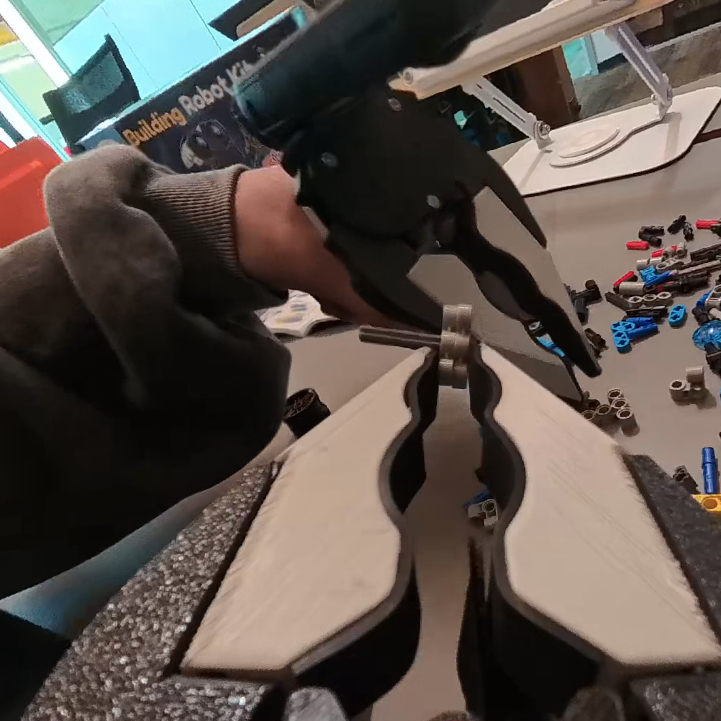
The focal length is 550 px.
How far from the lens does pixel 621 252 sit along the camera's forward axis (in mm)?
361

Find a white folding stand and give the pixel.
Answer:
(599, 122)

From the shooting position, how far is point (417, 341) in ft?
0.561

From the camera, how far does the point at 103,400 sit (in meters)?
0.288

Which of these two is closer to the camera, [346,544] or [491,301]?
[346,544]

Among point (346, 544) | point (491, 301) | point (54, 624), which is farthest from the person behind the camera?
point (54, 624)

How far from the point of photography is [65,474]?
11.27 inches

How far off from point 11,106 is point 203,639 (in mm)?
6697

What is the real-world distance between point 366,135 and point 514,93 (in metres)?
1.640

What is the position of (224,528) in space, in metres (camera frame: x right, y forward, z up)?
(-0.019, 0.084, -0.025)

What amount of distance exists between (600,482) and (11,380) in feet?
0.870

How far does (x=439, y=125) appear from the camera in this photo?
245mm

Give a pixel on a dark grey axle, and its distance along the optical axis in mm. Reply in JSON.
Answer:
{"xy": [397, 336], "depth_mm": 173}

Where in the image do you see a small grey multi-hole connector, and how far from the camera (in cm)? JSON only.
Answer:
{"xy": [454, 345], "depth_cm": 14.3}

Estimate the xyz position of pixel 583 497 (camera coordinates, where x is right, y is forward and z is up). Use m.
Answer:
(0.035, 0.080, -0.022)

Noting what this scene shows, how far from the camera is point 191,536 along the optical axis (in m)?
0.084

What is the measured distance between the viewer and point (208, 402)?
287mm

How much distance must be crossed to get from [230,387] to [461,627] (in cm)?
15.8

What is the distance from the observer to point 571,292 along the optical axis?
1.136 feet
